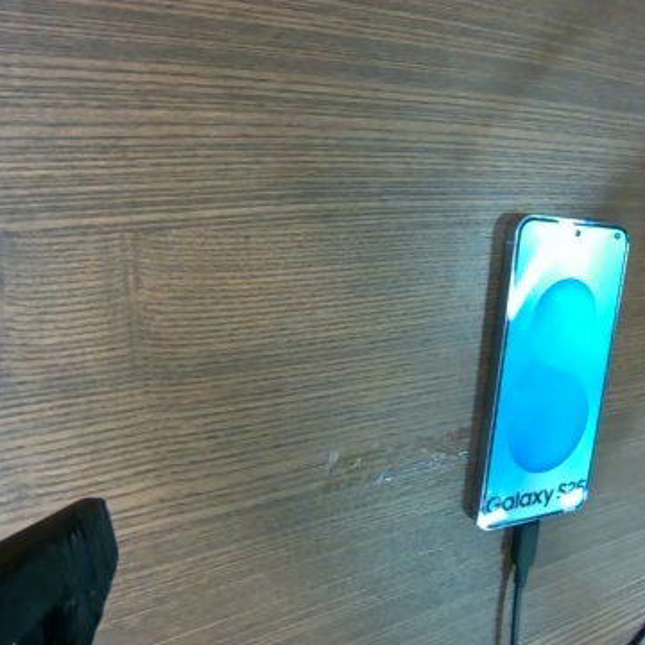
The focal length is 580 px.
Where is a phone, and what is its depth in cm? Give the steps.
Position in the image: (561, 294)
Endpoints: (528, 521), (571, 219)
Apparent size = √((571 − 528)² + (521 − 219)²) = 305 px
Real size ≈ 14.5 cm
Distance = focal length × real size / apparent size = 580 × 14.5 / 305 = 27.6 cm
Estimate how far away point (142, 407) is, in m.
0.191
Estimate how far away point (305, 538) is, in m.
0.232
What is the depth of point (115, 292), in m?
0.181
